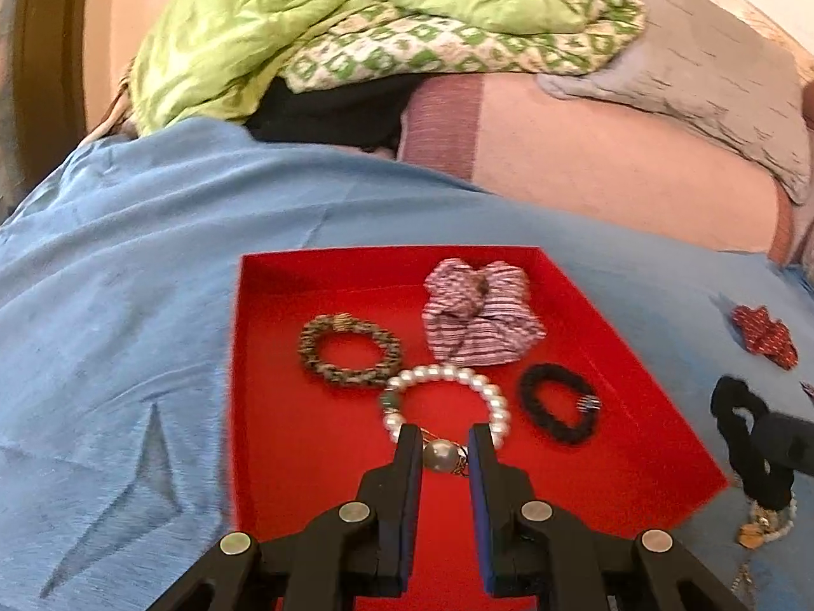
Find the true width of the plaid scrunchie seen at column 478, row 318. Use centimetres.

About 6.8 cm, judging by the image.

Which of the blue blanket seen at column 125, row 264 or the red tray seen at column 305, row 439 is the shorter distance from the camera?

The red tray is the nearer one.

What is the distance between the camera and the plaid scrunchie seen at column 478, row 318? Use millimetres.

The depth is 246 mm.

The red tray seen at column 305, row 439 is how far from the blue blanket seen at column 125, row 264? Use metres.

roughly 0.224 m

